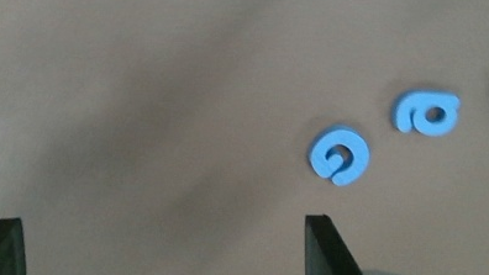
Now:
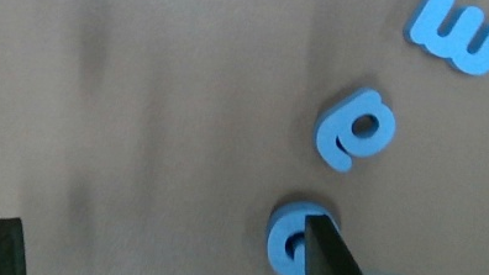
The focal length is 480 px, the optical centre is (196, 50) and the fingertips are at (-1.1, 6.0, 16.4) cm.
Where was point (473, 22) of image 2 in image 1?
out of view
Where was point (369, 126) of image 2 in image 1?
[436, 116]
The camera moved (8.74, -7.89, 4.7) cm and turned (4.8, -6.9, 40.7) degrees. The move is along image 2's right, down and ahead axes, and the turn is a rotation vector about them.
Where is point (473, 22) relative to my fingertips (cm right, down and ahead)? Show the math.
Match in image 1: out of view, so can't triangulate
Depth by eye ≈ 18.6 cm
Right of the camera ≈ 10.9 cm
Down from the camera ≈ -1.1 cm
From the fingertips = (right, down, depth) − fingertips = (10.9, -1.1, 18.6) − (-1.1, 6.0, 16.4) = (12.0, -7.1, 2.2) cm
Between the fingers? no
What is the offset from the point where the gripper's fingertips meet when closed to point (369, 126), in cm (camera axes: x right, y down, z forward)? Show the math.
Match in image 1: (436, 116)
Lens distortion: small
With the camera's turn undone = (436, 116) rotated by (-4.8, 6.9, -40.7) degrees = (506, -47)
Parallax in y = -47 − 126 = -173 px
Pixels from centre = -47 − 50 = -97 px
Depth = (focal length × move down − pixels from centre × move ahead) ÷ parallax = (480 × (-7.89) − (-97) × 4.7) ÷ (-173) = (-3787.2 − (-455.9)) ÷ (-173) = -3331.3 ÷ (-173) = 19.3 cm
Right of the camera = (x − centre x) × depth ÷ focal length = (369 − 196) × 19.3 ÷ 480 = 7.0 cm
Down from the camera = (y − centre y) × depth ÷ focal length = (126 − 50) × 19.3 ÷ 480 = 3.1 cm
From the fingertips = (right, down, depth) − fingertips = (7.0, 3.1, 19.3) − (-1.1, 6.0, 16.4) = (8.1, -2.9, 2.9) cm
Between the fingers? no
